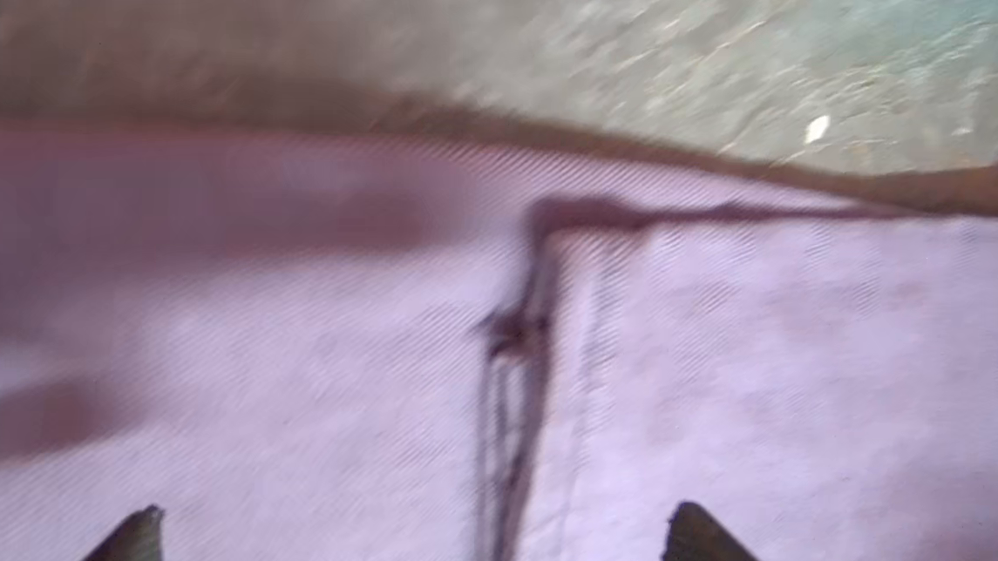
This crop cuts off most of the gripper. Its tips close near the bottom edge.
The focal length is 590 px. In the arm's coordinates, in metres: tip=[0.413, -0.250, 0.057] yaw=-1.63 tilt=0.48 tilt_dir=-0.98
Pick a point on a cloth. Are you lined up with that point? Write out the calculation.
Cloth: at (417, 363)
Where the gripper would land: (340, 418)
Gap right in the image ≈ 0.018 m
Gap up in the image ≈ 0.009 m
Image right, in the arm's axes = (cos(yaw), sin(yaw)) = (cos(-1.63), sin(-1.63)) = (-0.059, -0.998)
Image up, in the arm's axes = (-sin(yaw), cos(yaw)) = (0.998, -0.059)
Move = gap right × image right + gap up × image up = 0.018 × (-0.059, -0.998) + 0.009 × (0.998, -0.059) = (0.008, -0.018) m
Goal = tip + move = (0.413, -0.250) + (0.008, -0.018) = (0.421, -0.268) m
Length of the move = √(0.008² + (-0.018)²) = 0.01970 m
Lined up (within 0.02 m)? 0.01970 < 0.02, so yes
